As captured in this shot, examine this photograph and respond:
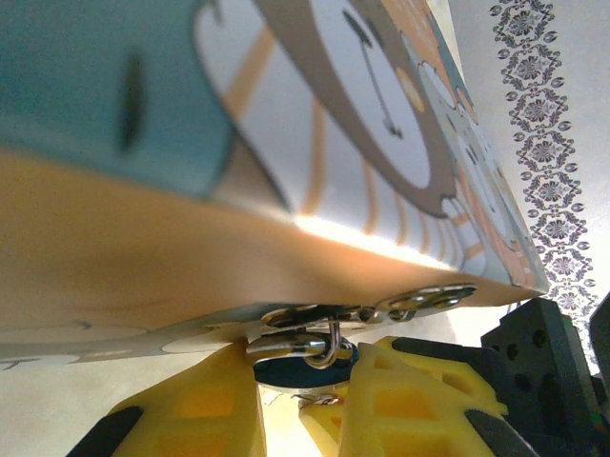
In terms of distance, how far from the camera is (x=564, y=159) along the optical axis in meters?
0.524

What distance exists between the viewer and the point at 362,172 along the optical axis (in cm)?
5.3

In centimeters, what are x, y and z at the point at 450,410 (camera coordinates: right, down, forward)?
(2.6, 3.0, 6.3)

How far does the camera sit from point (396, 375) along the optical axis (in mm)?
76

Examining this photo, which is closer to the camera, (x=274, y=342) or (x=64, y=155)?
(x=64, y=155)

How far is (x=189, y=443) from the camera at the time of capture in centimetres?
5.9

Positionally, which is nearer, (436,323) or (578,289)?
(436,323)

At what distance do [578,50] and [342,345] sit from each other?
593mm

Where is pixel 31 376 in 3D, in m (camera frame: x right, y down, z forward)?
(-0.067, 0.036, 0.093)

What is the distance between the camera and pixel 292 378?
8.1 cm

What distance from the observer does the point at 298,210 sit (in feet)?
0.134

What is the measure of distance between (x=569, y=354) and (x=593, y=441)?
0.027 metres

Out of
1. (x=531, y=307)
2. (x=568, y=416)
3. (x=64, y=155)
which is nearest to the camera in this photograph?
(x=64, y=155)

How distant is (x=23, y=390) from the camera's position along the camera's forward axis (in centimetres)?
9.1

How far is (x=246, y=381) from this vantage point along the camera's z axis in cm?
7.3

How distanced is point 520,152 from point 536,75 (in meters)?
0.106

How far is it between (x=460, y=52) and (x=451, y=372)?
55.8 centimetres
